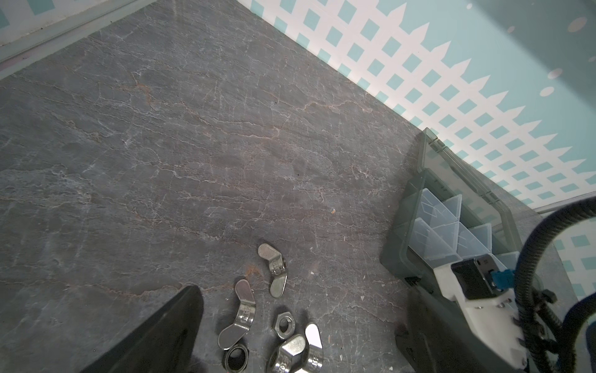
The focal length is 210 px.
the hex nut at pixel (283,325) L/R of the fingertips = left
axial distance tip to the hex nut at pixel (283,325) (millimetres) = 71
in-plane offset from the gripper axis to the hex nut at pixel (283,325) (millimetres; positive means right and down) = [-18, 139]
